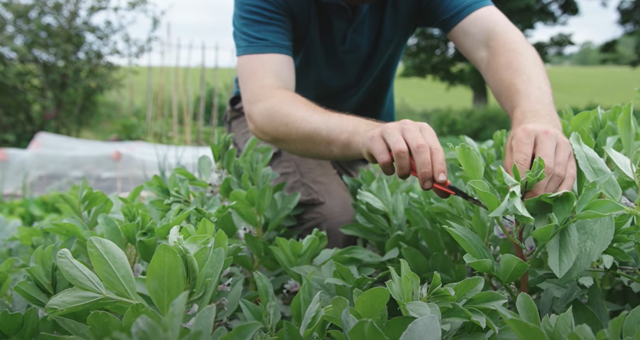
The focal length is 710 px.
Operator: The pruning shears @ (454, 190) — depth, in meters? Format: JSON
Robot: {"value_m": 1.48}
